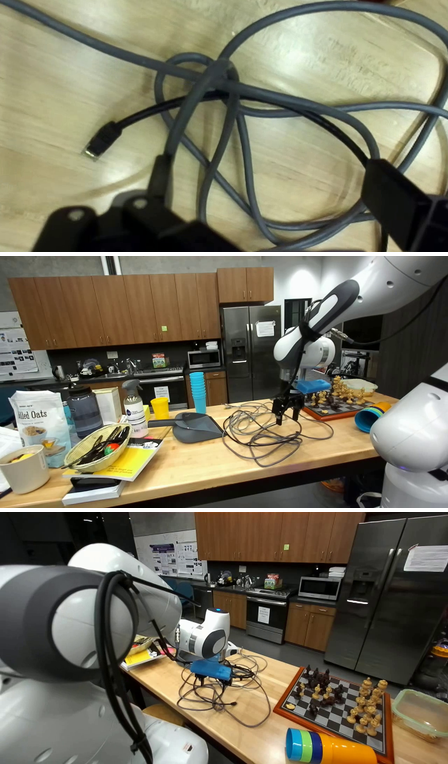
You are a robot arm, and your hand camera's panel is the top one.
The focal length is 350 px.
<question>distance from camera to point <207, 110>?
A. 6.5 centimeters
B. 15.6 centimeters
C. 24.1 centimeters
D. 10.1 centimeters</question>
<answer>C. 24.1 centimeters</answer>
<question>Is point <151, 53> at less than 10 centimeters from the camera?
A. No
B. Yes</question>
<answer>A. No</answer>
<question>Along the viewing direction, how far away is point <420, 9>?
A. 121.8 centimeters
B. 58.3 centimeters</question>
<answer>B. 58.3 centimeters</answer>
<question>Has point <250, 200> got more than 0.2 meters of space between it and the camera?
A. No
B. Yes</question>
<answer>B. Yes</answer>
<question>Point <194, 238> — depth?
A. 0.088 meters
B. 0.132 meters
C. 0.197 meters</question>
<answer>A. 0.088 meters</answer>
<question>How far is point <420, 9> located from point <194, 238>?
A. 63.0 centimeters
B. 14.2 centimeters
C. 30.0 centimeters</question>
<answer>A. 63.0 centimeters</answer>
